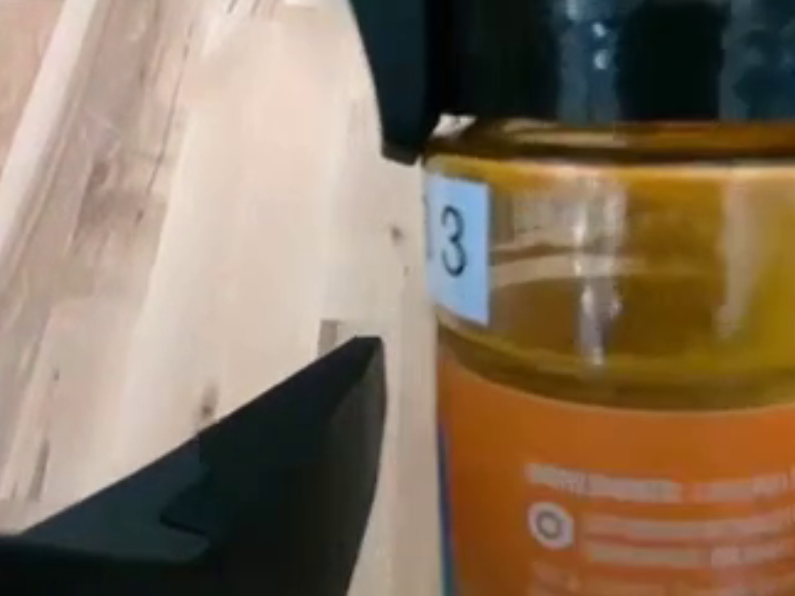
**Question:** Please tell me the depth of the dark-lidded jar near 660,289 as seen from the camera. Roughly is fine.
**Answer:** 6 cm

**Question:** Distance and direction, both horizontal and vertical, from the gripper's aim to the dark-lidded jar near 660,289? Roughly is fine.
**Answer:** Right by 0 cm, up by 3 cm

